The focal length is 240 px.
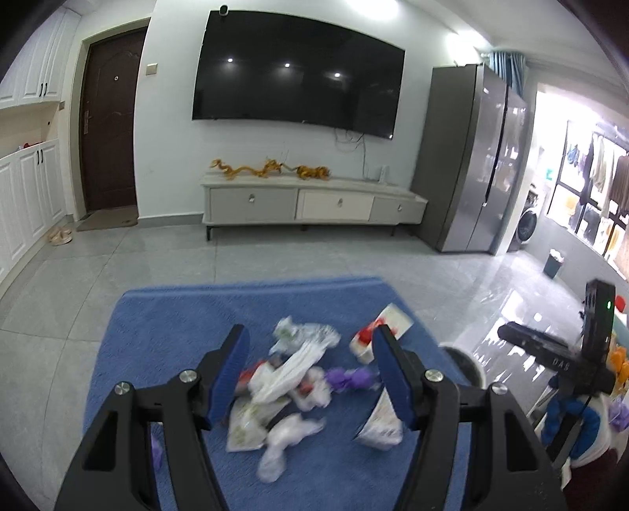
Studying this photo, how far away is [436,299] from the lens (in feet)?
4.463

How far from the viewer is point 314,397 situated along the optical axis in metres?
0.259

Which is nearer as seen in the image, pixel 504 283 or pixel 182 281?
pixel 182 281

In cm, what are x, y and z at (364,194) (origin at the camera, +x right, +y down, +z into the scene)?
(40.5, -53.6, 174.3)

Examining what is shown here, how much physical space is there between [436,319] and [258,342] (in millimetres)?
1158

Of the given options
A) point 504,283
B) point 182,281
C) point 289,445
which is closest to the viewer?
point 289,445

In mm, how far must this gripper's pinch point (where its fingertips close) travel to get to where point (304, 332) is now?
253

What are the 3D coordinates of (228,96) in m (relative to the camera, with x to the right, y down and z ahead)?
(-0.547, -1.130, 1.250)

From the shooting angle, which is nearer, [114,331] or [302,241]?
[114,331]

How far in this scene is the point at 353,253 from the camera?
1.695 meters

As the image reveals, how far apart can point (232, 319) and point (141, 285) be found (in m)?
1.028

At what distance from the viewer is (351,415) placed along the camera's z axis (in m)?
0.278

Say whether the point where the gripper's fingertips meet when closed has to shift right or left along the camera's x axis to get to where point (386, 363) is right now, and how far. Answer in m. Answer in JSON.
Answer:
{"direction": "right", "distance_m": 0.033}

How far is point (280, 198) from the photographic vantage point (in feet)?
5.142

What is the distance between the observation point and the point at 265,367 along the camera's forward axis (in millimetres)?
253

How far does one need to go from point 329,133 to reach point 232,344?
6.221ft

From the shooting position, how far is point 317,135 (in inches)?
64.87

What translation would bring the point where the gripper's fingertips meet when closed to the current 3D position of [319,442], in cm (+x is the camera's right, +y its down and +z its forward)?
(1.0, 18.4, 11.0)

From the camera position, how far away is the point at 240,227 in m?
1.803

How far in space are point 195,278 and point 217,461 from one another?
1.143 meters

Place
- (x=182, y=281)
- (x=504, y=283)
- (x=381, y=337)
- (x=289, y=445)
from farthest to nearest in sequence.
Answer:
(x=504, y=283) → (x=182, y=281) → (x=289, y=445) → (x=381, y=337)

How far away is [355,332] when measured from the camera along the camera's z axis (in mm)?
416

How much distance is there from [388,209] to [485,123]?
3.832ft

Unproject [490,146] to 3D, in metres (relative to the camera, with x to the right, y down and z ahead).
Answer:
(1.500, -0.998, 1.412)

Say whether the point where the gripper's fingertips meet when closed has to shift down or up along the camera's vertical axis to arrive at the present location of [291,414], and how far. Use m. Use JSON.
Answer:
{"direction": "down", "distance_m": 0.155}

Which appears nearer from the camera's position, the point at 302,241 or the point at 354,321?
the point at 354,321

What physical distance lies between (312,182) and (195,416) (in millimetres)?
1706
